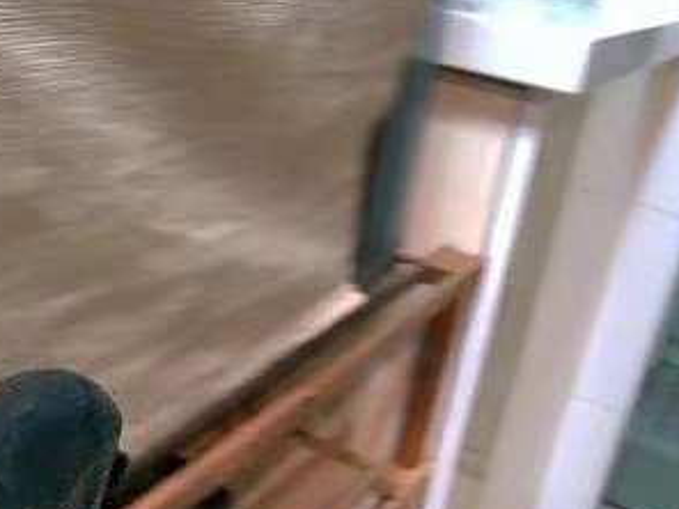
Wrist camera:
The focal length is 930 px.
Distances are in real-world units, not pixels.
### Length of the straight line joining pixel (478, 239) and pixel (223, 129)? Use a full sentence.
Measured in 3D, the distance from pixel (478, 239) to pixel (223, 129) is 38.2cm.

### How far do you reckon pixel (531, 90) is from pixel (595, 503)? Use a full sentence.
Measured in 3D, the distance from pixel (531, 90) to pixel (595, 503) is 74.5cm.

### quick check: pixel (478, 239) or pixel (228, 273) closer to cam? Use a full sentence.
Of pixel (478, 239) and pixel (228, 273), the lower depth value goes to pixel (228, 273).

### Camera-to-pixel (368, 388) range? Use a full sentence.
From where the picture was taken, pixel (368, 388) is about 73.3cm away.

### From pixel (228, 273), how far is pixel (180, 338)? Use a full sentence.
The estimated distance from pixel (180, 338) to pixel (228, 273) is 3.6cm.

### For my depth test, please say which of pixel (531, 90) and pixel (180, 338) is the farther object. Use a full sentence.
Of pixel (531, 90) and pixel (180, 338), the one with the larger depth is pixel (531, 90).

